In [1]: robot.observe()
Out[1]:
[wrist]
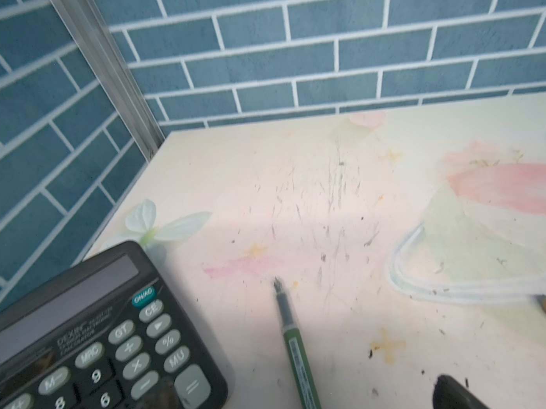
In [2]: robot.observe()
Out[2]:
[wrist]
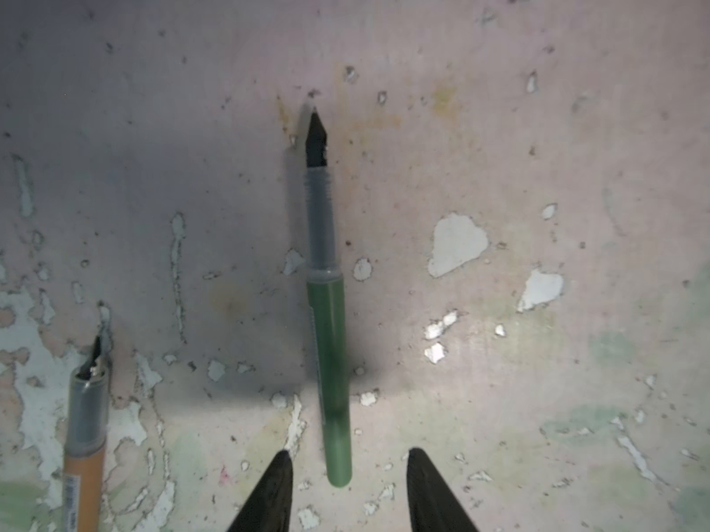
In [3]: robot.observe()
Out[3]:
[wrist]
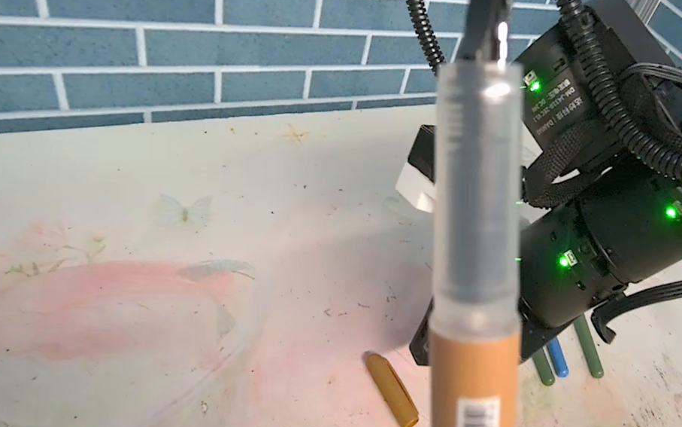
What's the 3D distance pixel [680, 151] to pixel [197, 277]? 0.358 m.
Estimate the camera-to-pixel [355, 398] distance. 0.379 m.
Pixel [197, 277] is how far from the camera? 0.433 m.
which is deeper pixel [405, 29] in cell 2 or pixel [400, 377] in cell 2 Pixel [400, 377] in cell 2.
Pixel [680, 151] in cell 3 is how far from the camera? 0.171 m.
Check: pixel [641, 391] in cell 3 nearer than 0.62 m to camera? Yes.
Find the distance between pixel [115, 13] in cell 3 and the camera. 0.471 m.
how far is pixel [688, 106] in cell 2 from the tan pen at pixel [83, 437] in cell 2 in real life 0.220 m.
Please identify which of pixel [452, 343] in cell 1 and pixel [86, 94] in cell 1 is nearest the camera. Pixel [452, 343] in cell 1.
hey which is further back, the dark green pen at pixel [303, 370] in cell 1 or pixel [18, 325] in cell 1 Pixel [18, 325] in cell 1.
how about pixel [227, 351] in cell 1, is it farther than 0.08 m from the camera Yes.
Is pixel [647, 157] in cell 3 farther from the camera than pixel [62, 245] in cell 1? No.
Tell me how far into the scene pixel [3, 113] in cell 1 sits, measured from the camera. 0.325 m.
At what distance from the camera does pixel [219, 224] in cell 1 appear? 0.285 m.
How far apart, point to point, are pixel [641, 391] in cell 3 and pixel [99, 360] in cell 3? 0.430 m.
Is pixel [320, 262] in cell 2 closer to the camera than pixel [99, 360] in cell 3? Yes.
